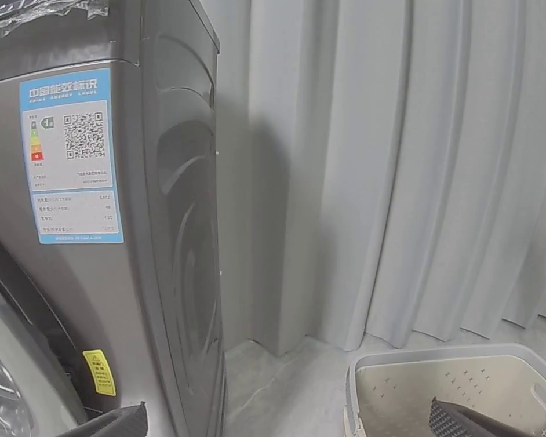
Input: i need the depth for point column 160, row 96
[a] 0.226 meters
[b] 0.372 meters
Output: a
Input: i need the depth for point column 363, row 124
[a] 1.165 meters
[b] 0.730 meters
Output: b
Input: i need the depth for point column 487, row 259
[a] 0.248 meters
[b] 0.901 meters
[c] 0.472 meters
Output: b
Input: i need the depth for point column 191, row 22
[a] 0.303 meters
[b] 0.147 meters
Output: a
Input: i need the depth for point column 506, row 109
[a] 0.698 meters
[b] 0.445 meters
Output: a
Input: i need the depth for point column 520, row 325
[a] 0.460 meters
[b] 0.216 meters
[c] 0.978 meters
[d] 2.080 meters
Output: c
